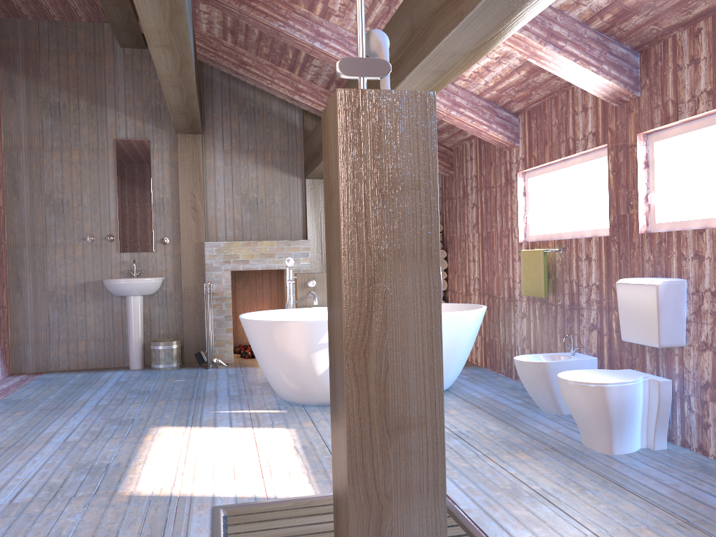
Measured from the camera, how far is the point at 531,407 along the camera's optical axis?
4.29 m

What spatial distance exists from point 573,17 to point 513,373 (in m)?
2.96

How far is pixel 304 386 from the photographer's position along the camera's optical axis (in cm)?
441

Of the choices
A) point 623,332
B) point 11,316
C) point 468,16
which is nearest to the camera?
point 468,16

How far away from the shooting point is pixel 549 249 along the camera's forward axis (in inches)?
177

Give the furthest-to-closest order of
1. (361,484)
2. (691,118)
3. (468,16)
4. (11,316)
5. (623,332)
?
(11,316), (623,332), (691,118), (468,16), (361,484)

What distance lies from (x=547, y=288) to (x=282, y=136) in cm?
364

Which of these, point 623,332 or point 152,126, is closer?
point 623,332

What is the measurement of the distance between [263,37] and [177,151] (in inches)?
65.7

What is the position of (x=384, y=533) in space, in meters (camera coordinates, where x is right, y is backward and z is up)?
(0.07, -1.55, -0.66)

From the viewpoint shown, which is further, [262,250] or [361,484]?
[262,250]

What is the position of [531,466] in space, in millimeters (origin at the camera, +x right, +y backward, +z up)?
(867, -3106, -989)

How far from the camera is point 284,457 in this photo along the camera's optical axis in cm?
335

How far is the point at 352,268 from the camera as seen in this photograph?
1.53 m

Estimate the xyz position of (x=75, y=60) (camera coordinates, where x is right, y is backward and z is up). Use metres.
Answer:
(-2.95, -6.46, 2.17)

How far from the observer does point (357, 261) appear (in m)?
1.53

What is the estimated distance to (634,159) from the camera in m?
3.66

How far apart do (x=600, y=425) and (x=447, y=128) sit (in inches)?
141

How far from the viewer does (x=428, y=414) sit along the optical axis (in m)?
1.58

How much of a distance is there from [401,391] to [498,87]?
12.2 ft

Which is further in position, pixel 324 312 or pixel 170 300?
pixel 170 300

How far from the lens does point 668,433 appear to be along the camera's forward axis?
3.45 meters

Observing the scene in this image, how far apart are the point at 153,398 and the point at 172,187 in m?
2.61
